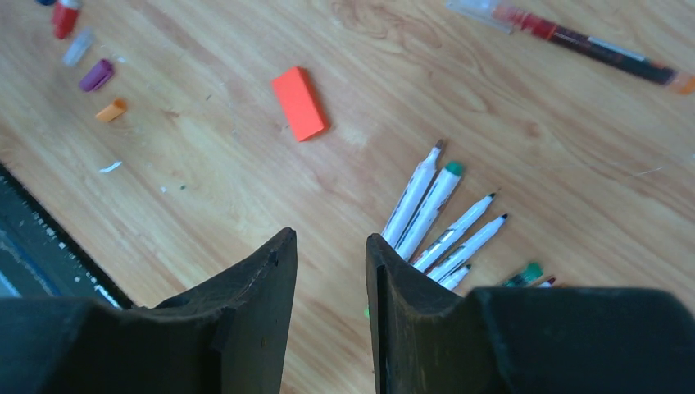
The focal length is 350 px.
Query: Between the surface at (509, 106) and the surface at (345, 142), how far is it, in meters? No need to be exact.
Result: 0.11 m.
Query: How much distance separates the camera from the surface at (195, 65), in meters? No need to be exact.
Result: 0.30 m.
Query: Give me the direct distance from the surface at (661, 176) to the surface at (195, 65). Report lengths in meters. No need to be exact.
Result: 0.34 m.
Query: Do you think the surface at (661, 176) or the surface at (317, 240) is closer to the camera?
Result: The surface at (661, 176).
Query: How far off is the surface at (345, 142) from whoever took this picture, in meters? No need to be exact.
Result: 0.26 m.
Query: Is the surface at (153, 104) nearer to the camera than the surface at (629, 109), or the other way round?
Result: The surface at (629, 109).
